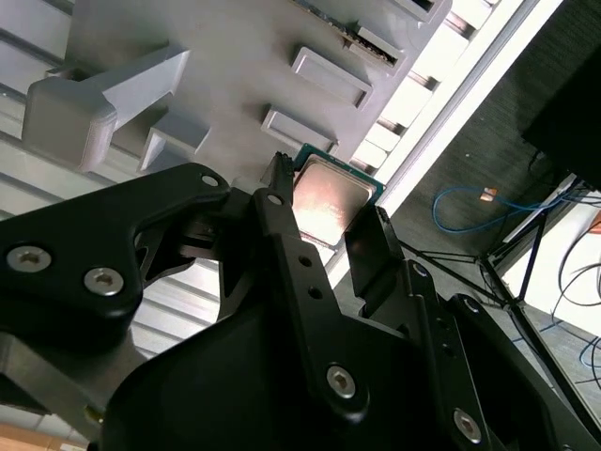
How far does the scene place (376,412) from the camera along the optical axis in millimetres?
67

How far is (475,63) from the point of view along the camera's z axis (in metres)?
0.264

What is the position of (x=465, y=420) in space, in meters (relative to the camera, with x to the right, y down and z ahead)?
(0.031, 0.036, 0.068)

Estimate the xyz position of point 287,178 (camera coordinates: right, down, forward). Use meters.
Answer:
(-0.004, -0.016, 0.133)

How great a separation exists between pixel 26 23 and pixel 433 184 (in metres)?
1.195

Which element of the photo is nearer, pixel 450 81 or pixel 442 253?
pixel 450 81

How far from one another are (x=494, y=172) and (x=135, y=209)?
1.341m

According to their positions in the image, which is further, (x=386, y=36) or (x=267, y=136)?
(x=267, y=136)

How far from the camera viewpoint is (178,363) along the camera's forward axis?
0.061 metres

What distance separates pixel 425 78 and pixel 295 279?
0.244m

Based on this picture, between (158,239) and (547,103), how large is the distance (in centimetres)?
131.5

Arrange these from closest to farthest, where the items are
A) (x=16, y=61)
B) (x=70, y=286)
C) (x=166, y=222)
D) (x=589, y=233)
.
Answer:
(x=70, y=286)
(x=166, y=222)
(x=16, y=61)
(x=589, y=233)

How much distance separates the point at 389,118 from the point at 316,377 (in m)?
0.257

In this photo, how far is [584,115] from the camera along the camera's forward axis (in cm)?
97.0

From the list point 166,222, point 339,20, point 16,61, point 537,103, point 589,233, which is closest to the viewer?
point 166,222

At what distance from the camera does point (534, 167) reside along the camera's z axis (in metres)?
1.209

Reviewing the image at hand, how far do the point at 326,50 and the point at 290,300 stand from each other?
0.740 ft

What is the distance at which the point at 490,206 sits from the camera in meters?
1.299

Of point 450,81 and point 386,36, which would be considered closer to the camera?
point 386,36

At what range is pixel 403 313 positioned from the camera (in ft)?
0.331

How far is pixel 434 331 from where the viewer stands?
88mm

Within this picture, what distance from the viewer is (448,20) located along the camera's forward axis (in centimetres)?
25.2

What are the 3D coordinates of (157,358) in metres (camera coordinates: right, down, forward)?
(-0.024, 0.023, 0.062)
